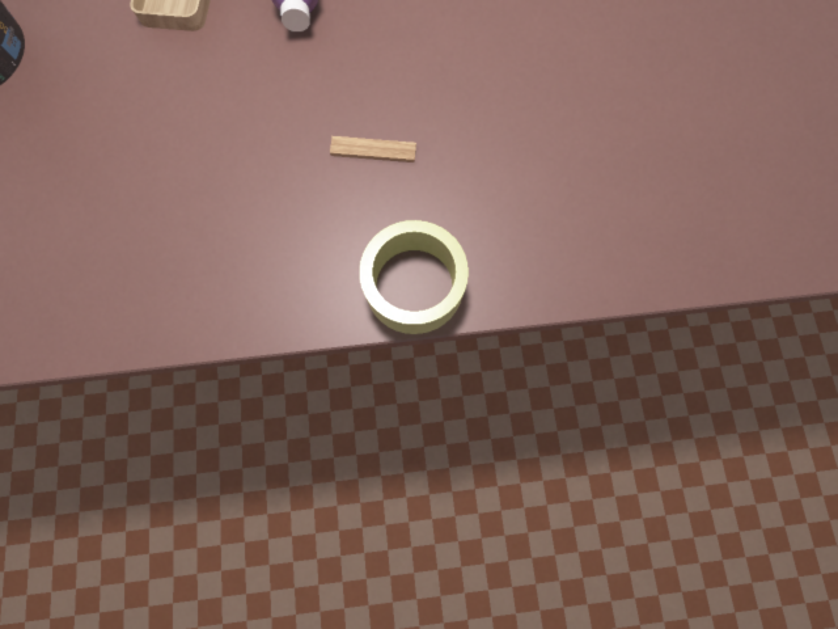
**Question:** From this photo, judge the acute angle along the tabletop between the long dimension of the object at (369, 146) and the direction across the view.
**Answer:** 5°

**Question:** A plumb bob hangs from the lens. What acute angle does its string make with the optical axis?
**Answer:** 13°

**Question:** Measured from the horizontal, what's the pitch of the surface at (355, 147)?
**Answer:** 1°

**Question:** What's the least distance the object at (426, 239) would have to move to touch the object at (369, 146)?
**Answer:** 8.7 cm

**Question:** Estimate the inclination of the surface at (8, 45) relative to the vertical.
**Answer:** 9°

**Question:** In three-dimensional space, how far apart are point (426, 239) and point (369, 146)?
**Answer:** 13.3 cm

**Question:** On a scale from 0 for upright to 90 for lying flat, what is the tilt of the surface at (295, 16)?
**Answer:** 1°

